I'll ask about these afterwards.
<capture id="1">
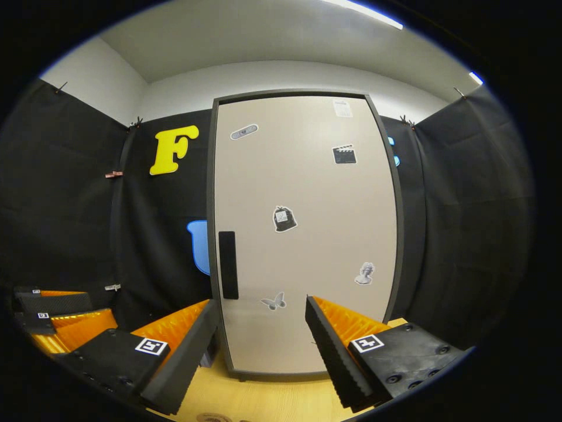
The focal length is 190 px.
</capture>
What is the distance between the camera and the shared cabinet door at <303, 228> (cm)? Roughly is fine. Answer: 32 cm
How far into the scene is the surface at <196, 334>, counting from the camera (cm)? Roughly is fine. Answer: 8 cm
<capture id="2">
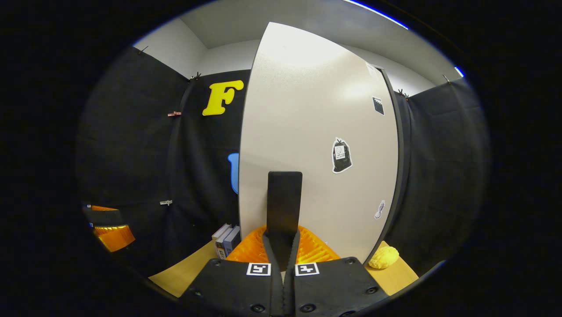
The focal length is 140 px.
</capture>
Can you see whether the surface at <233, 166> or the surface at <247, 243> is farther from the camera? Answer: The surface at <233, 166>
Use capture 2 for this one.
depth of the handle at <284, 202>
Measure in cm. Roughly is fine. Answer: 12 cm
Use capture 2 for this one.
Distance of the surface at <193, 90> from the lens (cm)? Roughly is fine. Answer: 81 cm
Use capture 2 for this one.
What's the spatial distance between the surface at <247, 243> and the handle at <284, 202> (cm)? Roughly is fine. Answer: 5 cm
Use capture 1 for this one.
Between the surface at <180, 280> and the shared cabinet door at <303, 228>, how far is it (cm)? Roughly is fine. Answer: 74 cm
